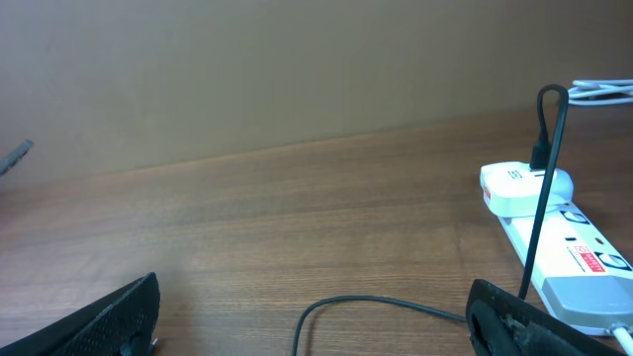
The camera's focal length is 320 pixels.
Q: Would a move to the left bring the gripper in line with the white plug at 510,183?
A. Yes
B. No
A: B.
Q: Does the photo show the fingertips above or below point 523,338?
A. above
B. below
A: A.
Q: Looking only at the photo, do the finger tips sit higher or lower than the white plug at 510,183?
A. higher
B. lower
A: B.
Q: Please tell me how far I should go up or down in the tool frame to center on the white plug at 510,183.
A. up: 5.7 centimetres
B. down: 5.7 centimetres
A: B.
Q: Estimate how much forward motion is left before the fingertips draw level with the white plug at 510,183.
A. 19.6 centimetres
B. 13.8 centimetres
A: A.
